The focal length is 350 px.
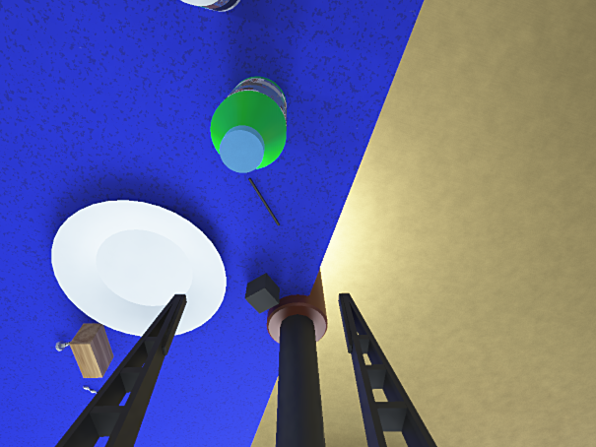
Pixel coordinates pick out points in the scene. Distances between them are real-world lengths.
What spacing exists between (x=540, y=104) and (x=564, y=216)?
0.539 metres

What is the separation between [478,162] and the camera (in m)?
1.411

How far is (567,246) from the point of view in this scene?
161.7 centimetres

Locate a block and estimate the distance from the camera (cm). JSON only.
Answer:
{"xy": [92, 351], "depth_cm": 50.0}

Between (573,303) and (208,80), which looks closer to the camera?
(208,80)

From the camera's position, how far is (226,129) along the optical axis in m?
0.256

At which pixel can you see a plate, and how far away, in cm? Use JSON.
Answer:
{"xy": [137, 266], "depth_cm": 47.4}

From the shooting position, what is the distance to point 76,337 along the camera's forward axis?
503mm

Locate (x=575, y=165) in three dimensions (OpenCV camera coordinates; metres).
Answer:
(1.121, -0.233, 1.428)

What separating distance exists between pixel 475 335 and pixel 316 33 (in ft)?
6.403

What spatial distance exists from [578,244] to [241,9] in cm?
187.1

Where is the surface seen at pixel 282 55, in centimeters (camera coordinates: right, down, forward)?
(-1.6, -17.0, 35.9)

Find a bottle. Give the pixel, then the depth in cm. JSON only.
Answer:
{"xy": [248, 121], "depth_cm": 25.3}

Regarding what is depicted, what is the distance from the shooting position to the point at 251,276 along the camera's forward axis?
492mm

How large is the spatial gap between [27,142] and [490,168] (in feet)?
4.908

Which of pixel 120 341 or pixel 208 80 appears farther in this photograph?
pixel 120 341

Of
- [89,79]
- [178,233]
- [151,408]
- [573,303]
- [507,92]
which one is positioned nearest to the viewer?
[89,79]

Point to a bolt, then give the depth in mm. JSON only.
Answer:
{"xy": [61, 345], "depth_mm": 535}

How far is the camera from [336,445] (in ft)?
7.702

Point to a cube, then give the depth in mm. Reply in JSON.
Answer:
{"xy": [262, 293], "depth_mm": 465}

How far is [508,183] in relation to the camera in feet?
4.784

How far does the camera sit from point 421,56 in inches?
48.03
